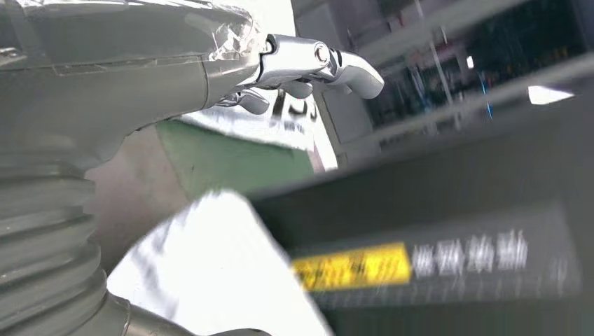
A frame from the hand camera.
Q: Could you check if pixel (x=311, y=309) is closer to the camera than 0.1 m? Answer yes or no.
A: no
